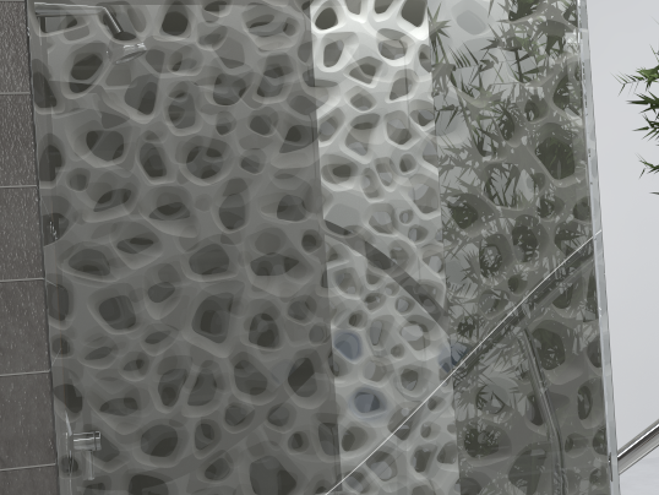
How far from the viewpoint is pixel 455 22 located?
1.74m

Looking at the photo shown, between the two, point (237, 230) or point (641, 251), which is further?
point (641, 251)

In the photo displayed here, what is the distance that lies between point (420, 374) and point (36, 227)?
2.03 ft

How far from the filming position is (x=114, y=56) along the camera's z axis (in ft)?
5.33

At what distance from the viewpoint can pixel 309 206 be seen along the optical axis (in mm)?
1677

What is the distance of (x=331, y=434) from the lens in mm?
1665

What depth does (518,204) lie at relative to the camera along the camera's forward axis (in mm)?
1751

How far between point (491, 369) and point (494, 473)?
17 centimetres

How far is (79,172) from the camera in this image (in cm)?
161

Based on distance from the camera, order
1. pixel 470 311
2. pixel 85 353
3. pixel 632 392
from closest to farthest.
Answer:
1. pixel 85 353
2. pixel 470 311
3. pixel 632 392

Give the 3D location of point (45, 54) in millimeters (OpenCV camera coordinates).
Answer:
(-408, -278, 1604)

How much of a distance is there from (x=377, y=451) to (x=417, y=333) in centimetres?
19

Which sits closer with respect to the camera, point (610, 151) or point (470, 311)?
point (470, 311)

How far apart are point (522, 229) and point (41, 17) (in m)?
0.80

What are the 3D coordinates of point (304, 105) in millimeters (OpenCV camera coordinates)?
(-38, -217, 1682)

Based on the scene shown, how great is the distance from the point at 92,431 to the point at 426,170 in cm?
64

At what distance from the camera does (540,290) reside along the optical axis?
1752mm

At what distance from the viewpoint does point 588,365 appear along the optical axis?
1.76 metres

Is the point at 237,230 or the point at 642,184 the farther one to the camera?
the point at 642,184

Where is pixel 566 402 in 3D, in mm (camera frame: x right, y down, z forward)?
(388, 254, 1753)

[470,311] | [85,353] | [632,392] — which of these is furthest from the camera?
[632,392]

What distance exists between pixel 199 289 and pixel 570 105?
2.22ft

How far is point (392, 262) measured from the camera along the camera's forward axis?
1.70 m
